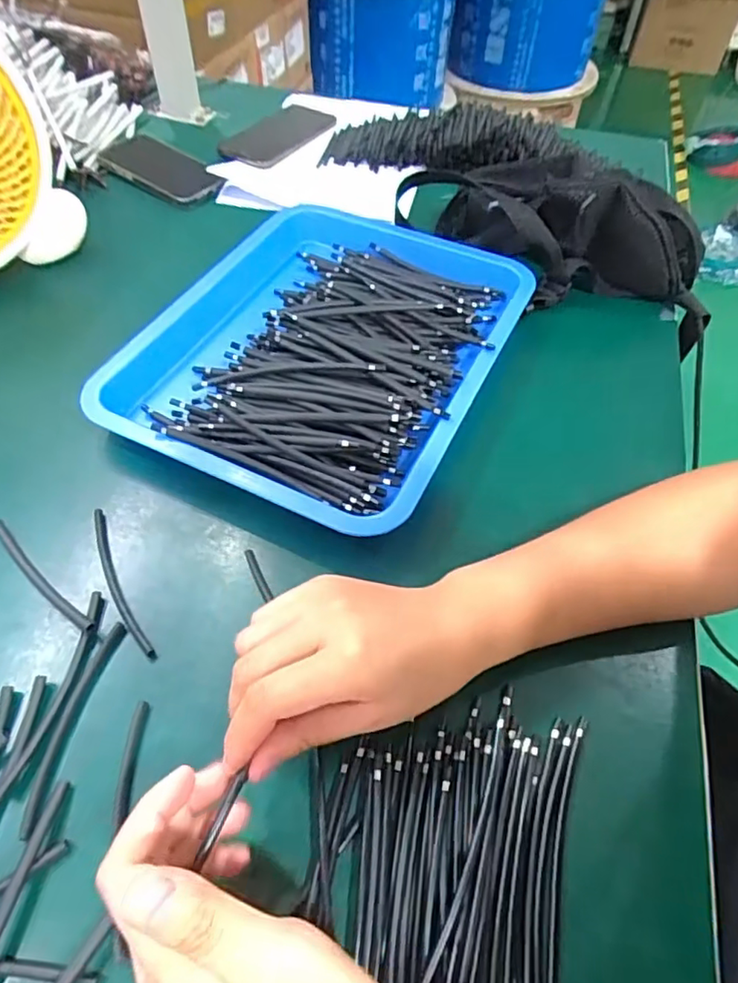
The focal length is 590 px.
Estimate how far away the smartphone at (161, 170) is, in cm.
66.3
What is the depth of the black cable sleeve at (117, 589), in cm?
37.6
